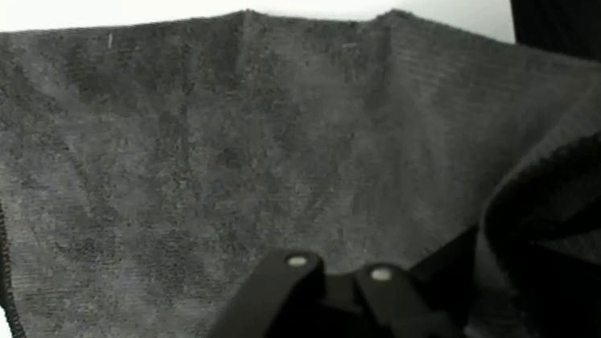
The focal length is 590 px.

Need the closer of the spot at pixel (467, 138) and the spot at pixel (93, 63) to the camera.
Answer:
The spot at pixel (467, 138)
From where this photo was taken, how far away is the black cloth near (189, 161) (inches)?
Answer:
Approximately 10.6 inches
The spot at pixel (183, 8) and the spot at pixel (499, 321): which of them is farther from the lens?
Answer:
The spot at pixel (183, 8)
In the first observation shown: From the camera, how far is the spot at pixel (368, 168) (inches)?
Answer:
Approximately 9.4 inches
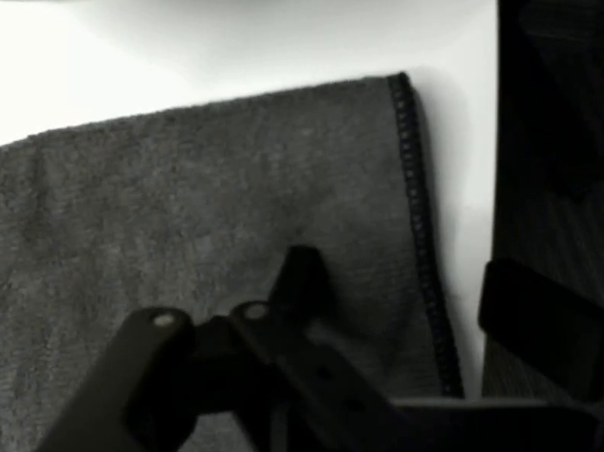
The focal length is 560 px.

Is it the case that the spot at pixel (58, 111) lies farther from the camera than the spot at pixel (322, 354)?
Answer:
Yes
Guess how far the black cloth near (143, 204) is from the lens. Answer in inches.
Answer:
Approximately 6.9 inches
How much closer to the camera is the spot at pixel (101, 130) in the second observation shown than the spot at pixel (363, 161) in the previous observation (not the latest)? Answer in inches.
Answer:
2.5 inches
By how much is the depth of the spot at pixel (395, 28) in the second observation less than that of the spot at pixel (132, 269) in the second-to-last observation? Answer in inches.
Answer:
5.0 inches
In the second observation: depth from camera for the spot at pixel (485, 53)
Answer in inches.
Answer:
Approximately 6.4 inches
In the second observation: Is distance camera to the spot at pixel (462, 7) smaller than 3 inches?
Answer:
No
